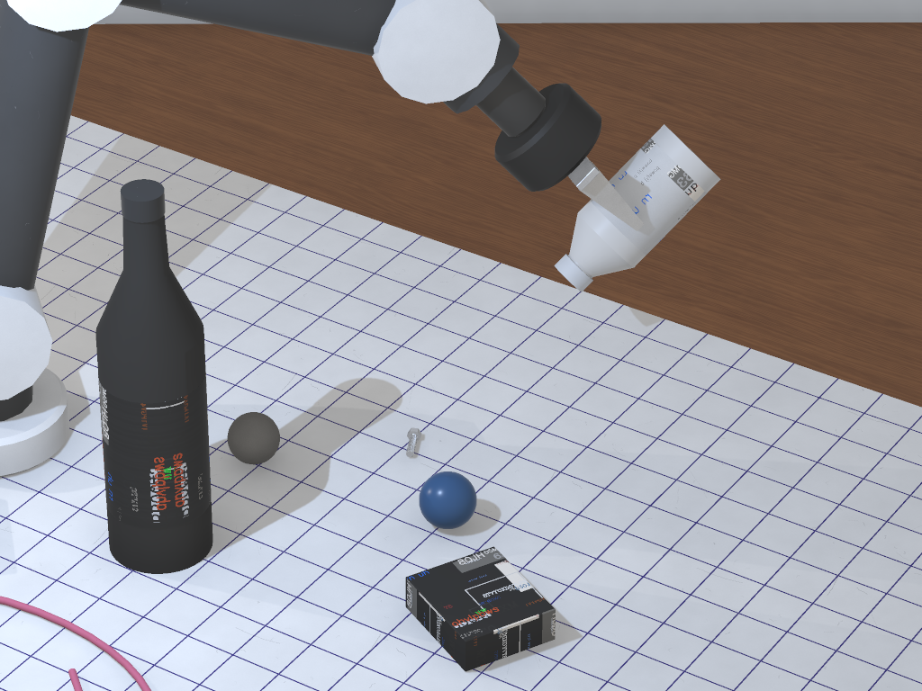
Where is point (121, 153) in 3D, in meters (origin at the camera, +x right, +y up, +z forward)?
(-0.297, 0.168, 2.953)

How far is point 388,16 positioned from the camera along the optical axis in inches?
98.66

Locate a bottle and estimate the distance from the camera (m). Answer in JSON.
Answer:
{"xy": [653, 199], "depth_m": 2.613}

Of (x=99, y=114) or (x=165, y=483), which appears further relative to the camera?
(x=99, y=114)

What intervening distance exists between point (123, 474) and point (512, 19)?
2418 millimetres

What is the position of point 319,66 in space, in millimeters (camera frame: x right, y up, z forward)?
(-195, 384, 4638)

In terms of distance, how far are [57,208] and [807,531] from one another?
0.752 meters

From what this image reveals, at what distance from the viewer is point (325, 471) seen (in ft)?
8.392

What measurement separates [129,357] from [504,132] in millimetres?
421

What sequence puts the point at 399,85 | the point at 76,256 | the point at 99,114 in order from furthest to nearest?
the point at 99,114 → the point at 76,256 → the point at 399,85

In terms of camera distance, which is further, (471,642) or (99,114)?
(99,114)

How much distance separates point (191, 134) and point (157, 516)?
2102 millimetres

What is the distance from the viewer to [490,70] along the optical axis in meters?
2.551

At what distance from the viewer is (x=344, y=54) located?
15.310ft

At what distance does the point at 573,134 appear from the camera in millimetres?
2577

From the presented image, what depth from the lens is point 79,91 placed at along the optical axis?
457.5cm

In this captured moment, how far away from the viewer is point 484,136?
448.0cm

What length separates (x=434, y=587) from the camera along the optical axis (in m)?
2.393
